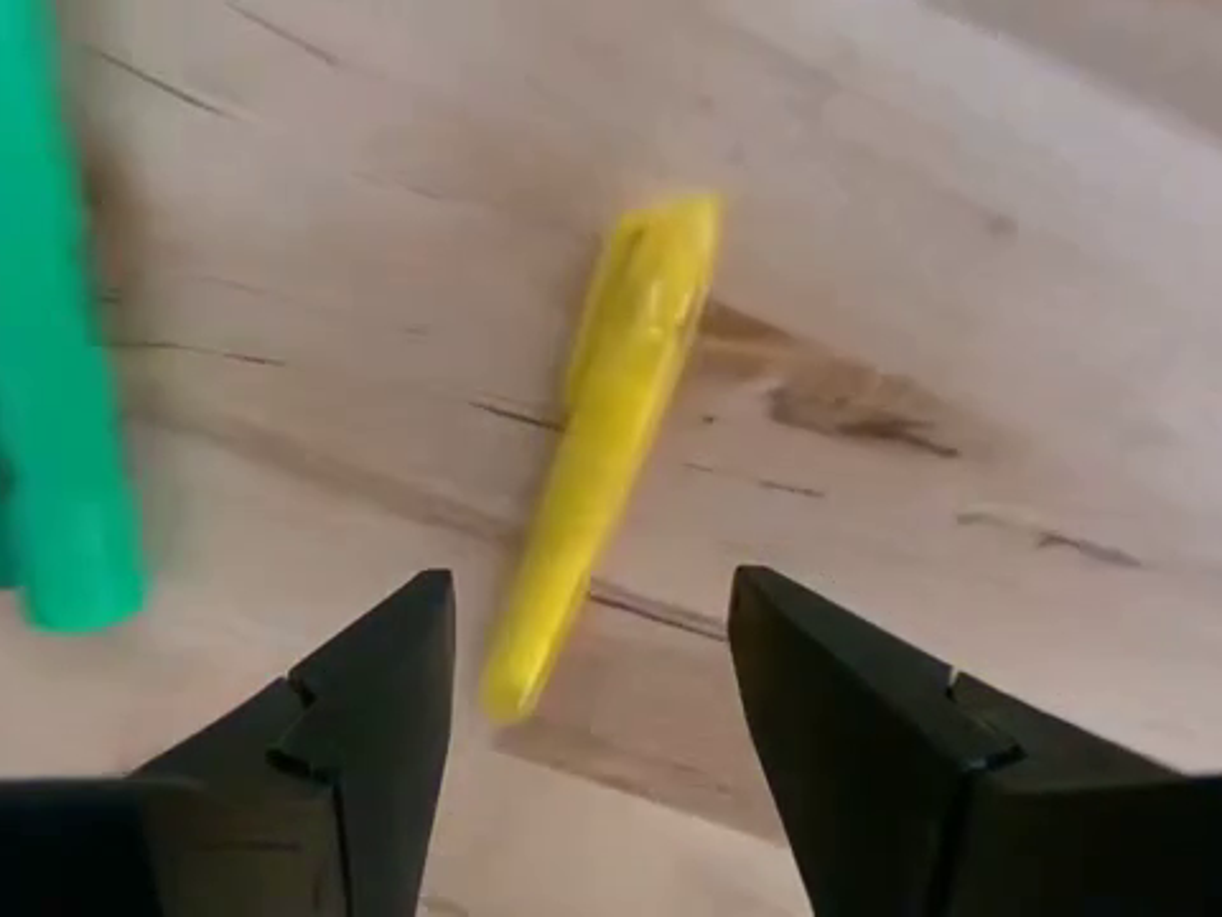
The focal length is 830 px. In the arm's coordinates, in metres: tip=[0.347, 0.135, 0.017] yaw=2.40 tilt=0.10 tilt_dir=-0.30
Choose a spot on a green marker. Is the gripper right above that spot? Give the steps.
Green marker: at (14, 306)
Going straight down, the gripper lands at: (603, 516)
Error right in the image ≈ -0.078 m
Error up in the image ≈ 0.035 m
Image right, in the arm's axes = (cos(yaw), sin(yaw)) = (cos(2.40), sin(2.40)) = (-0.737, 0.675)
Image up, in the arm's axes = (-sin(yaw), cos(yaw)) = (-0.675, -0.737)
Move = error right × image right + error up × image up = -0.078 × (-0.737, 0.675) + 0.035 × (-0.675, -0.737) = (0.034, -0.078) m
Target = tip + move = (0.347, 0.135) + (0.034, -0.078) = (0.381, 0.057) m
Length of the move = √(0.034² + (-0.078)²) = 0.085 m
Lined up (within 0.02 m)? 0.085 ≥ 0.02, so no
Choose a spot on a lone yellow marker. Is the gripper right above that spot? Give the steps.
Lone yellow marker: at (604, 444)
Going straight down, the gripper lands at: (603, 516)
Error right in the image ≈ 0.000 m
Error up in the image ≈ 0.012 m
Image right, in the arm's axes = (cos(yaw), sin(yaw)) = (cos(2.40), sin(2.40)) = (-0.737, 0.675)
Image up, in the arm's axes = (-sin(yaw), cos(yaw)) = (-0.675, -0.737)
Move = error right × image right + error up × image up = 0.000 × (-0.737, 0.675) + 0.012 × (-0.675, -0.737) = (-0.008, -0.009) m
Target = tip + move = (0.347, 0.135) + (-0.008, -0.009) = (0.339, 0.126) m
Length of the move = √((-0.008)² + (-0.009)²) = 0.012 m
Lined up (within 0.02 m)? 0.012 < 0.02, so yes
